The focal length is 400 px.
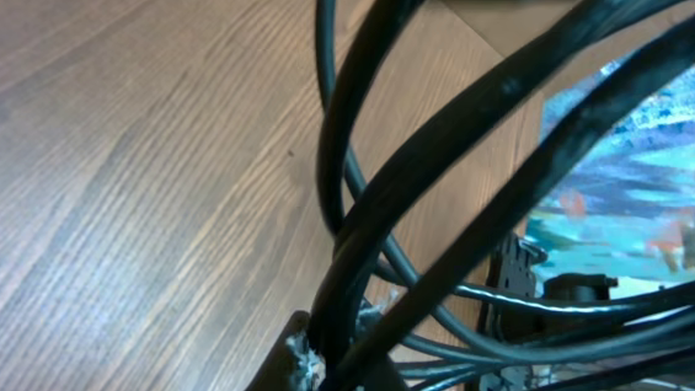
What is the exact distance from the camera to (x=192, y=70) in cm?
46.3

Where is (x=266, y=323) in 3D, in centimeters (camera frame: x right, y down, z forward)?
(-8.3, 13.1, 40.5)

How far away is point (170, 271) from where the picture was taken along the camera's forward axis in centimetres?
37.6

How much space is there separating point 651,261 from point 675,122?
511 mm

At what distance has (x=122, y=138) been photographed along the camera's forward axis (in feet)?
1.301

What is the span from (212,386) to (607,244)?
1.206 meters

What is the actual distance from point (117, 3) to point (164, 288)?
1.083 ft

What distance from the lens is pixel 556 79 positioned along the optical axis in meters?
0.844

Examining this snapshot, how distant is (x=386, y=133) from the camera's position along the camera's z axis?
587 mm

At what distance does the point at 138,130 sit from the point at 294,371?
41.1 centimetres

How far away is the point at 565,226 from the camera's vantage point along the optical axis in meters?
1.198

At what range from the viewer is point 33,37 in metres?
0.387

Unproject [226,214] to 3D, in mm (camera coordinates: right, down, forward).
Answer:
(-129, 20, 423)

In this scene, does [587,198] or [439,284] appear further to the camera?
[587,198]

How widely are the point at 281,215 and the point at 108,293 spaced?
185mm

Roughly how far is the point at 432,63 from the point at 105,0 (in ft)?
1.639

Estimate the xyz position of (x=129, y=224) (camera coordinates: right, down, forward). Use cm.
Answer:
(-20.7, 2.7, 37.3)

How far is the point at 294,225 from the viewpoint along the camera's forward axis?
0.459 metres

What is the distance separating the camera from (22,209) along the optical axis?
0.334m

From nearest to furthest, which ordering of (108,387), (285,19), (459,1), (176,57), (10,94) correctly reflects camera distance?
(108,387) < (10,94) < (176,57) < (285,19) < (459,1)

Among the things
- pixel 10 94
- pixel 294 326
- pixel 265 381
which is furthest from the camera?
pixel 10 94

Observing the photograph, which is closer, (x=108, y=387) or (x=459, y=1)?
(x=108, y=387)

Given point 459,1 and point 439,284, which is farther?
point 459,1
